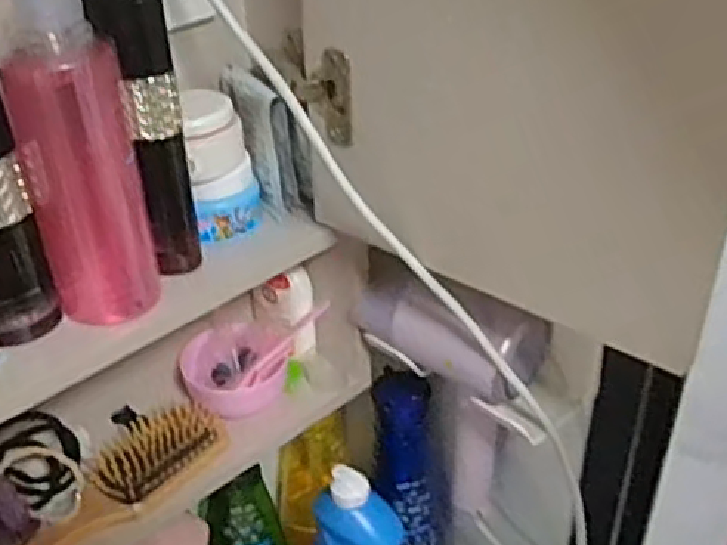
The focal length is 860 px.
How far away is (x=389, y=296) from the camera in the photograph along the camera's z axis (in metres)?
0.621

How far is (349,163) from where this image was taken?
54.8 cm

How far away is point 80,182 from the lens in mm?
473

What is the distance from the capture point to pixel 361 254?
24.79 inches

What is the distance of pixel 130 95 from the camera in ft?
1.590

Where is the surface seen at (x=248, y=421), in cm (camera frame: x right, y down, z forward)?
(-8.8, 11.3, 63.5)

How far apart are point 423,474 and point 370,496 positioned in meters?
0.059

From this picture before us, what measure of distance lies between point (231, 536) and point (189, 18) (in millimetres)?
429

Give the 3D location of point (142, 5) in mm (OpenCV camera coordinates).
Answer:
(-124, -148, 473)

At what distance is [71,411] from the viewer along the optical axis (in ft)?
2.087

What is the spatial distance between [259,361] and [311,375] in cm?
5.2

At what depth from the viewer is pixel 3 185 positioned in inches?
18.27

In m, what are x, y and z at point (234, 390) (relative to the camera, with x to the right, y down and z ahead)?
(-0.100, 0.090, 0.640)

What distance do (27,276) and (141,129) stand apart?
0.111 m

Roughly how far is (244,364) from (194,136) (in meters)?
0.192

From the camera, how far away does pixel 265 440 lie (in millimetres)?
637

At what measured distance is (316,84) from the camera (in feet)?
1.773
